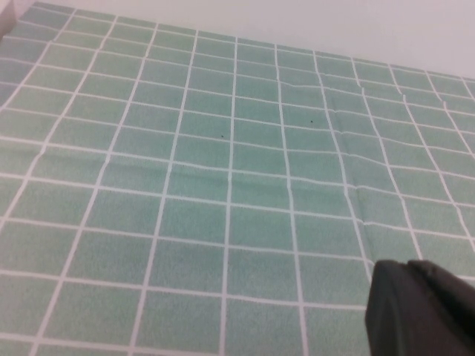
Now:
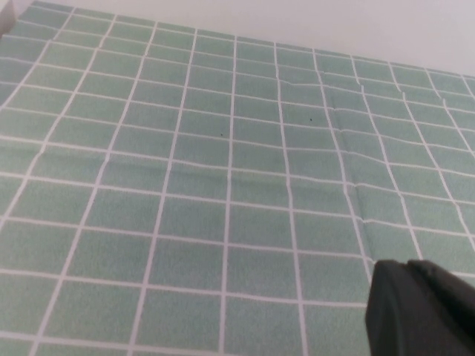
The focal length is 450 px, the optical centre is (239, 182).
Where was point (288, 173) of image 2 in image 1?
[288, 175]
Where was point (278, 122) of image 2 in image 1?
[279, 124]
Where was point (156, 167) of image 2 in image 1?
[156, 169]
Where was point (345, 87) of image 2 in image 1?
[346, 89]
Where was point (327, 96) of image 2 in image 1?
[328, 97]
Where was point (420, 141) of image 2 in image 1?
[421, 143]
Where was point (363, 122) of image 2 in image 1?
[363, 124]
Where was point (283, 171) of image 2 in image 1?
[284, 173]
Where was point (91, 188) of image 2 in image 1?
[91, 189]
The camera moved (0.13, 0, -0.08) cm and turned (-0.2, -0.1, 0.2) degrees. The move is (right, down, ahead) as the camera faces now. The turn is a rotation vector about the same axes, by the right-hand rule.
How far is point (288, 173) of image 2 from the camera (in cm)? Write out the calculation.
In image 1: (288, 175)
Lens distortion: small
Corrected for the turn = (288, 175) rotated by (0.2, 0.1, -0.2) degrees = (289, 173)
Disparity in x = 289 - 288 = 1 px, too small to triangulate
Depth by eye ≈ 48.1 cm
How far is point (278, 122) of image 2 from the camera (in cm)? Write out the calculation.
In image 1: (279, 124)
Lens distortion: small
Corrected for the turn = (279, 124) rotated by (0.2, 0.1, -0.2) degrees = (280, 122)
Disparity in x = 280 - 278 = 2 px, too small to triangulate
Depth by eye ≈ 55.8 cm
